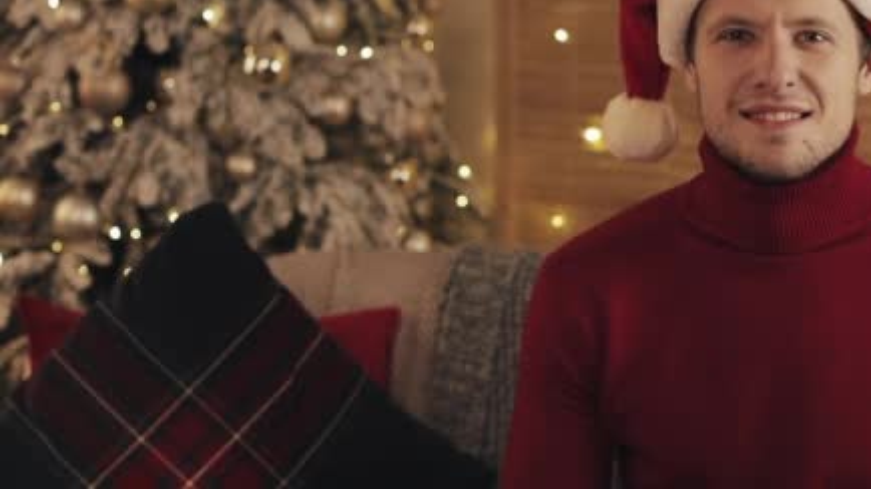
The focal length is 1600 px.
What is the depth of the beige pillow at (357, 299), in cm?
219.1
